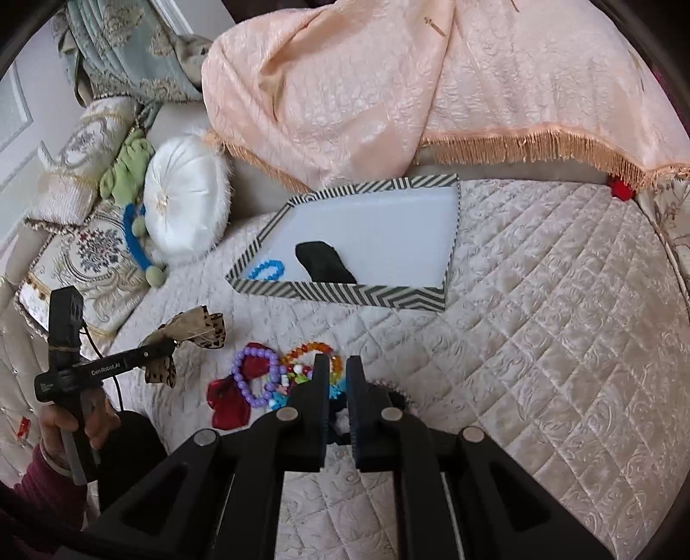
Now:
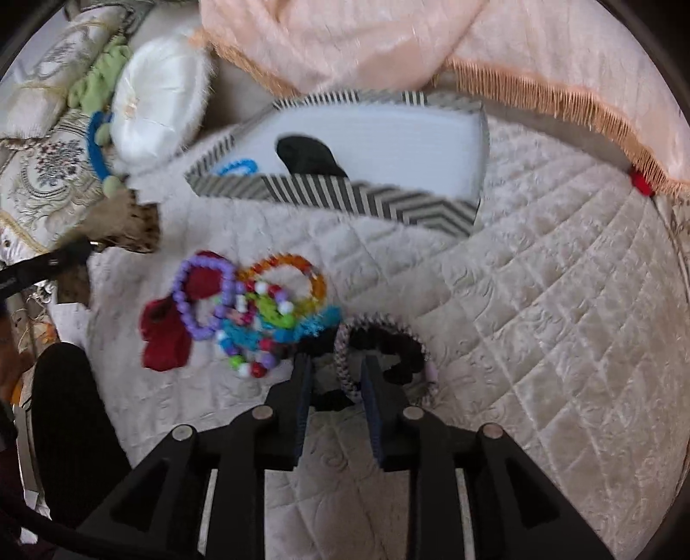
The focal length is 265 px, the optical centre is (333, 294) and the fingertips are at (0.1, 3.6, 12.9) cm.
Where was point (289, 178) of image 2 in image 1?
[308, 284]
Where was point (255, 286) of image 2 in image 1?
[294, 368]
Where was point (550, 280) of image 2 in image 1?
[514, 329]
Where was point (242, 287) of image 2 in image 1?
[284, 369]
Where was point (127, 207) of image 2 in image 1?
[202, 319]
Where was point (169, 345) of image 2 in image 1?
[233, 412]
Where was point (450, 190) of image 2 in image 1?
[431, 271]
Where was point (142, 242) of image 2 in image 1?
[212, 341]
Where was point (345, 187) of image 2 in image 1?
[349, 289]
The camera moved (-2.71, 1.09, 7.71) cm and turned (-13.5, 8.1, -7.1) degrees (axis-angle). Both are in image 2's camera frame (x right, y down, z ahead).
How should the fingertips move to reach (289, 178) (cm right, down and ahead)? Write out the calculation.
In image 1: (308, 284)
Lens distortion: too large to triangulate
Depth by eye ≈ 20.3 cm
Right of the camera ≈ -3.7 cm
Down from the camera ≈ -9.7 cm
From the fingertips = (right, down, depth) - fingertips = (-3.7, -9.7, 20.3) - (0.1, 3.6, 12.9) = (-3.8, -13.3, 7.4) cm
Between the fingers? no
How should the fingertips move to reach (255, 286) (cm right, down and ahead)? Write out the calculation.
In image 1: (294, 368)
Lens distortion: too large to triangulate
Depth by eye ≈ 17.4 cm
Right of the camera ≈ -5.3 cm
Down from the camera ≈ -0.5 cm
From the fingertips = (right, down, depth) - fingertips = (-5.3, -0.5, 17.4) - (0.1, 3.6, 12.9) = (-5.4, -4.1, 4.5) cm
Between the fingers? no
